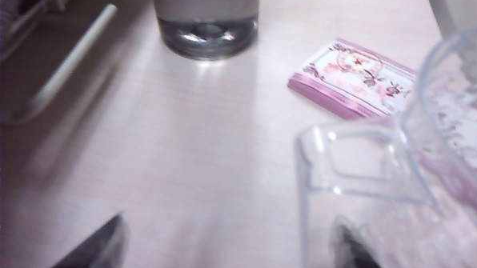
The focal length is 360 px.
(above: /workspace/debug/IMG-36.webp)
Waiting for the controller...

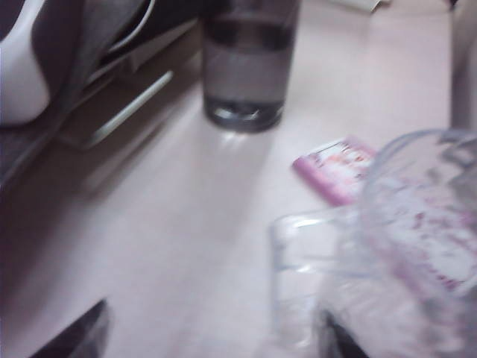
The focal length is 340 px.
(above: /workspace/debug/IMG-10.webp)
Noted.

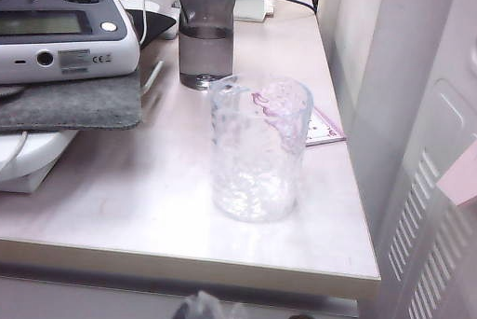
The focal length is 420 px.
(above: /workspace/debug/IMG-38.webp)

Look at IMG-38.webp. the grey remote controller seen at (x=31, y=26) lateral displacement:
Left 0.170 metres.
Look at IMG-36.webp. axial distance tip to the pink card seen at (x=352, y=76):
0.134 metres.
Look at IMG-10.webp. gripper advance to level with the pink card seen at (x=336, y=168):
0.149 metres.
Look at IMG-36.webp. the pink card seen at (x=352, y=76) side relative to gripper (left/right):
Right.
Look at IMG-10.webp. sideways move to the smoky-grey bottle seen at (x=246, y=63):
Right 0.008 metres.
